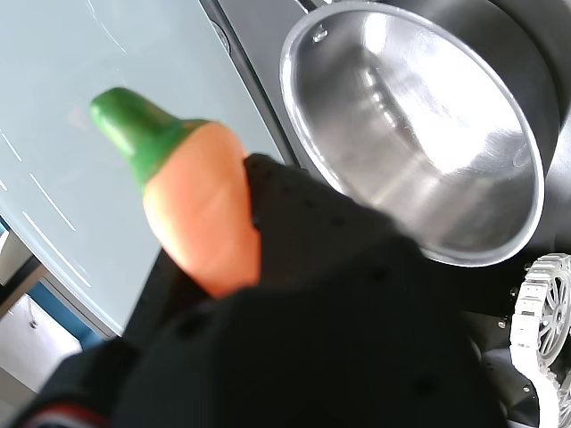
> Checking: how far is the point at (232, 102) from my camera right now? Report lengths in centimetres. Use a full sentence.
The estimated depth of the point at (232, 102) from the camera is 51.7 cm.
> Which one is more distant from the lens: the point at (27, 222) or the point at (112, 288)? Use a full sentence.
Seen from the camera, of the point at (27, 222) and the point at (112, 288) the further one is the point at (112, 288).
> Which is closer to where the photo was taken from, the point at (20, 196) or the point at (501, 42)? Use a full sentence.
In the depth comparison of the point at (20, 196) and the point at (501, 42), the closer one is the point at (501, 42).
